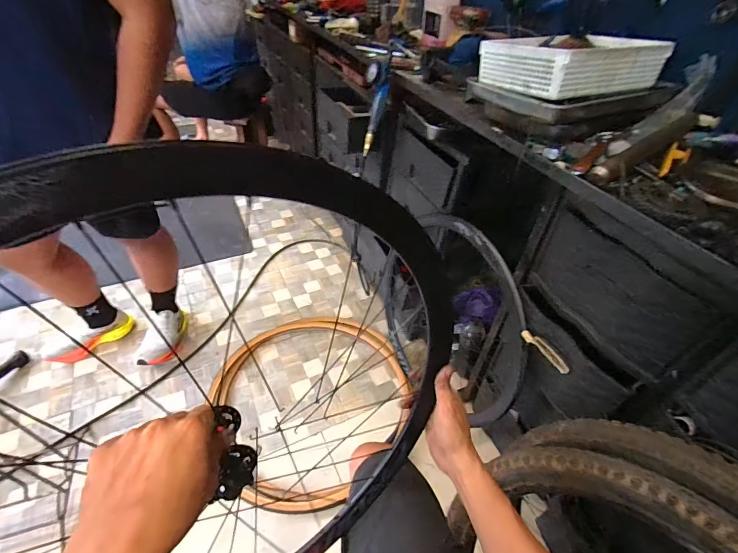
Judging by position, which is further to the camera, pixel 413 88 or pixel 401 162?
pixel 401 162

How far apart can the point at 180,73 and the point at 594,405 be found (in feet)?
7.897

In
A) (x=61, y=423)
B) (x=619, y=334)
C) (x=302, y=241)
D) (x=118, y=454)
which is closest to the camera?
(x=118, y=454)

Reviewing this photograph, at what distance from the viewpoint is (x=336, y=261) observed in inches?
70.16

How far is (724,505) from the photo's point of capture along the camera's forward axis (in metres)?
0.503

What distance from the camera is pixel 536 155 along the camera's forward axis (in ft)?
2.464

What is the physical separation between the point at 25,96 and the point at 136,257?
600 millimetres

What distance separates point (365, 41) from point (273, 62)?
3.806 feet

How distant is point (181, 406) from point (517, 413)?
1.050m

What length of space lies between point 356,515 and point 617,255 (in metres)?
0.623

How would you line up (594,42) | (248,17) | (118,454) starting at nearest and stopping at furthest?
1. (118,454)
2. (594,42)
3. (248,17)

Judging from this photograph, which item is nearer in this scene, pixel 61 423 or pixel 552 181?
pixel 552 181

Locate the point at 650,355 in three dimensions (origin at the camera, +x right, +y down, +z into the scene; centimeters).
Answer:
(49.6, 14.0, 66.1)

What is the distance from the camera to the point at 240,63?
6.100 feet

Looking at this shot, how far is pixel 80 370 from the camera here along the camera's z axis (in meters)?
1.328

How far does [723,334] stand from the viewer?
21.71 inches

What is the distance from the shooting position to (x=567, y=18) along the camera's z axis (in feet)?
3.236

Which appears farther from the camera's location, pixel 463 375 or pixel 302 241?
pixel 302 241

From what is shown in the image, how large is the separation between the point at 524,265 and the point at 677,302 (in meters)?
0.306

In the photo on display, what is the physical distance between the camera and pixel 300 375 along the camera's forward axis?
1.377 meters

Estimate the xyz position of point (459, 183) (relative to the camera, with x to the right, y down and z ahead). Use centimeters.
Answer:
(24.4, -25.1, 101.3)

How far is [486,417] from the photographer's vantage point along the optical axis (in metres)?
1.117

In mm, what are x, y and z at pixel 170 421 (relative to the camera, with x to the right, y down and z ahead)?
(-159, 117, 301)
